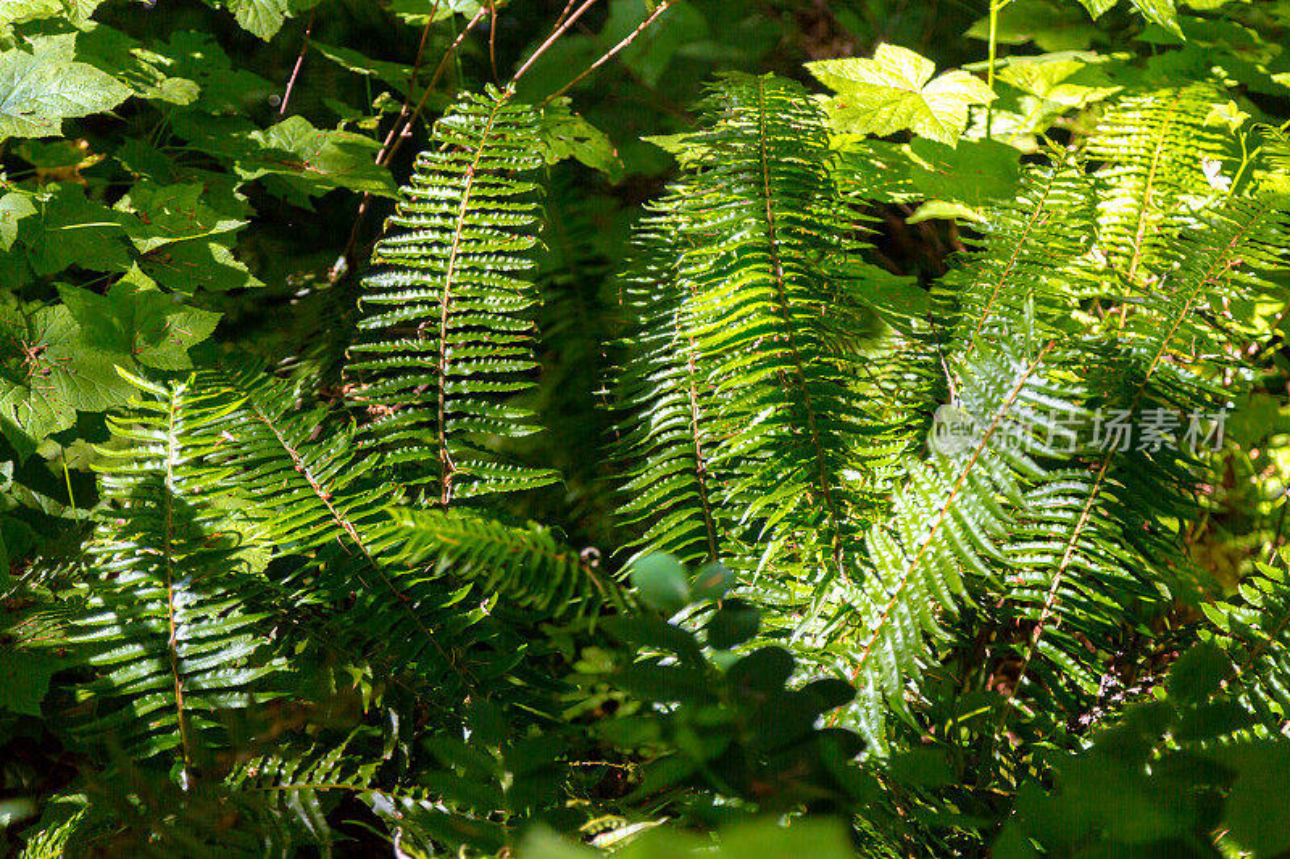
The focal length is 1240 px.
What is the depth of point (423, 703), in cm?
119.1
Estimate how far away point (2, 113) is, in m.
1.296
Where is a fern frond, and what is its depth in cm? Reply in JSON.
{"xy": [768, 318], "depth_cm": 119.7}
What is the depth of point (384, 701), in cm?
117.9
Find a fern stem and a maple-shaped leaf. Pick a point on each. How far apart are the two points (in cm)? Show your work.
Fern stem: at (1110, 455), depth ~ 116.8 cm
Maple-shaped leaf: at (898, 95), depth ~ 167.1 cm
Offset in the image plane ~ 48.5 cm
Depth offset = 167.1 - 116.8 = 50.3 cm
Distance = sqrt(offset in the image plane**2 + depth offset**2) = sqrt(48.5**2 + 50.3**2) = 69.9 cm
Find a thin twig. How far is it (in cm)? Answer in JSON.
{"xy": [297, 66], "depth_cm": 182.0}
